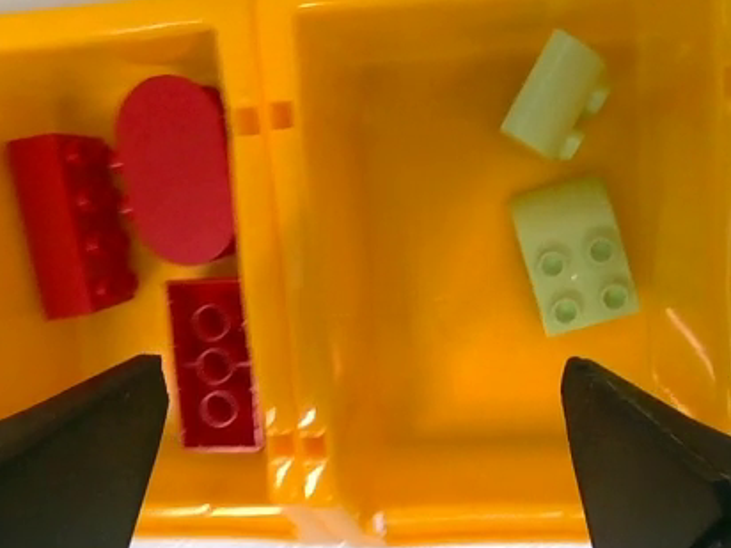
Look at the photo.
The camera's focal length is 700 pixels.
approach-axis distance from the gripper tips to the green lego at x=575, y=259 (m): 0.073
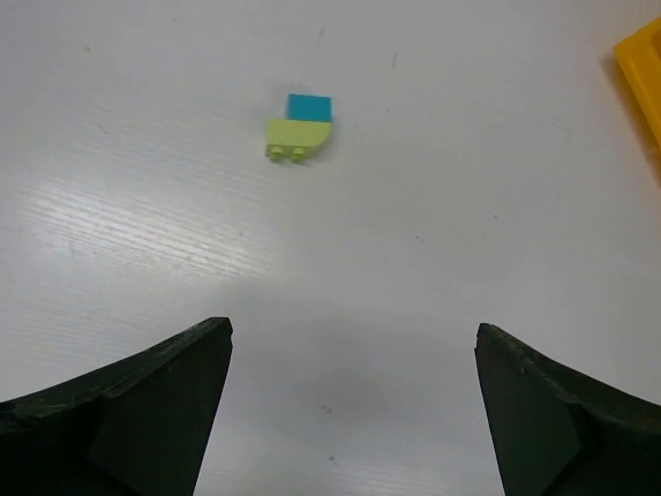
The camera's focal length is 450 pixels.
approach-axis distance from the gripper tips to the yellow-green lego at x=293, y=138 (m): 0.207
